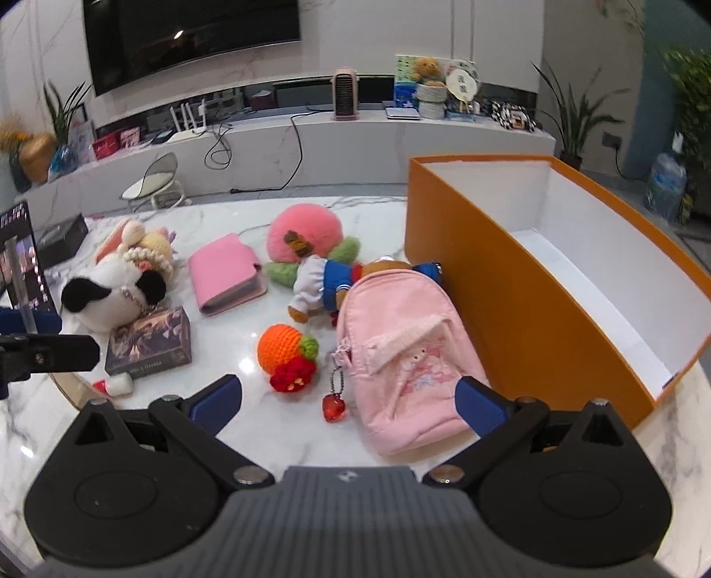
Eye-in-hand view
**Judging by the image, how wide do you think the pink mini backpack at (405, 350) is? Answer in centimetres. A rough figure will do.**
8 cm

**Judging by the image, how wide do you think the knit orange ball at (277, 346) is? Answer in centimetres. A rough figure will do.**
4 cm

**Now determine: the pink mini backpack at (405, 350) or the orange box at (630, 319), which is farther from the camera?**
I think the orange box.

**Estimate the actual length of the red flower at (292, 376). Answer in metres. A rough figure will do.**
0.04 m or so.

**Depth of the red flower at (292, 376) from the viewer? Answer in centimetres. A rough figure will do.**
The camera is 24 cm from the red flower at (292, 376).

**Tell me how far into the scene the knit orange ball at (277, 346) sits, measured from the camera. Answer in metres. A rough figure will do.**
Roughly 0.24 m.

